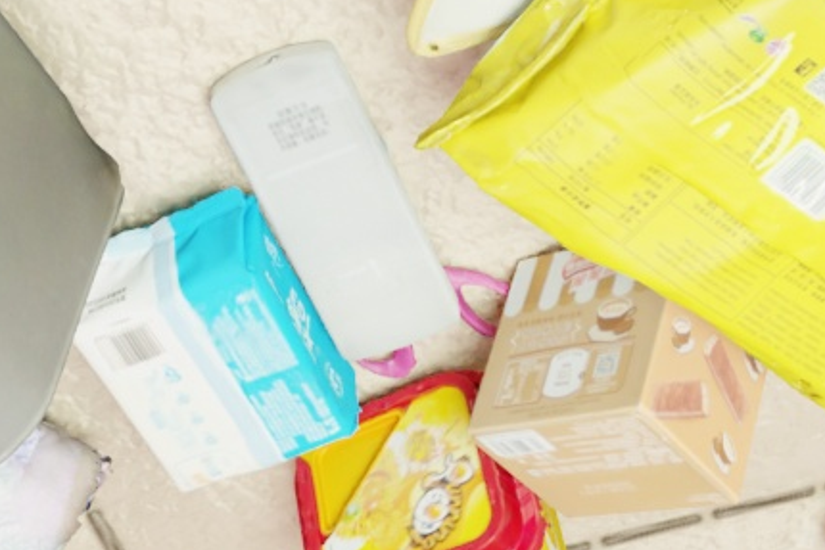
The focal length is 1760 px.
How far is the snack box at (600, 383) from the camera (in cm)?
76.1
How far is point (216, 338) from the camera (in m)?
0.747
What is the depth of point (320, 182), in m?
0.744
